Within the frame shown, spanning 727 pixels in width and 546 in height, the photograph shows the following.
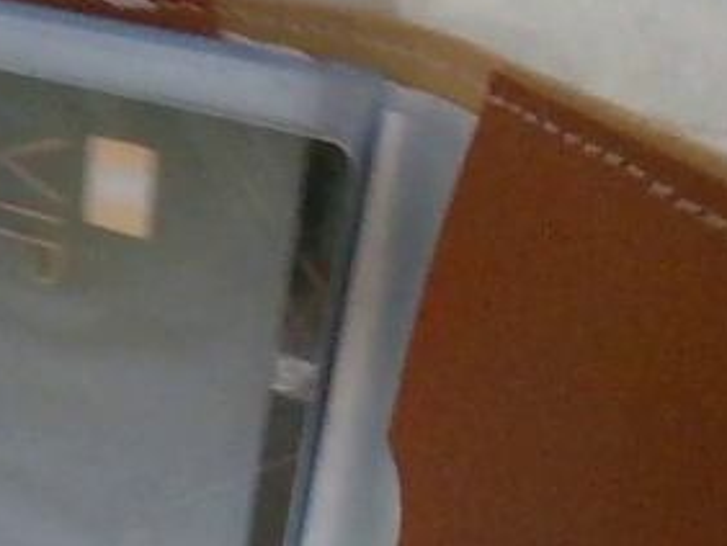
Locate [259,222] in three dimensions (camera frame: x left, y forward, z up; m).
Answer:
(0.012, 0.116, 0.006)

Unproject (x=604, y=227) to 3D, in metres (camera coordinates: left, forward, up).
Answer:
(-0.024, 0.108, 0.004)

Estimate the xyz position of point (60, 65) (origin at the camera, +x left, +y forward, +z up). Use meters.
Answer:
(0.036, 0.120, 0.025)

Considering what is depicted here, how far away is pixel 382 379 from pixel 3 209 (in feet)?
0.178

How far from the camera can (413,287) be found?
130 mm

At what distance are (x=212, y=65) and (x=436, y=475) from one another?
0.055 metres

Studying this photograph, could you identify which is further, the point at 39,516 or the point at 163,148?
the point at 39,516

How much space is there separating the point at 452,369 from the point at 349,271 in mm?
17

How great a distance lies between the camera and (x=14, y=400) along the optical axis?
5.31 inches

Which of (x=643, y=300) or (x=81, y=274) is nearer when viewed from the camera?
(x=643, y=300)

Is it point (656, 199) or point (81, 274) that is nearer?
point (656, 199)

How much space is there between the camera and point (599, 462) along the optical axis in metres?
0.107

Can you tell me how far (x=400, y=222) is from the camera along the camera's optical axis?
5.03 inches

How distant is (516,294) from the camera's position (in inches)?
4.52

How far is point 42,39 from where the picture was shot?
12.1 cm

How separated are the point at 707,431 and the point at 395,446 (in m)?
0.043

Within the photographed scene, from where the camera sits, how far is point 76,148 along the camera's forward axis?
0.122 m

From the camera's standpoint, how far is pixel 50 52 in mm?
120

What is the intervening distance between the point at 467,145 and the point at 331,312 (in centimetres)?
2.5

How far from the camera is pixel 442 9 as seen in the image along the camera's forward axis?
119 millimetres
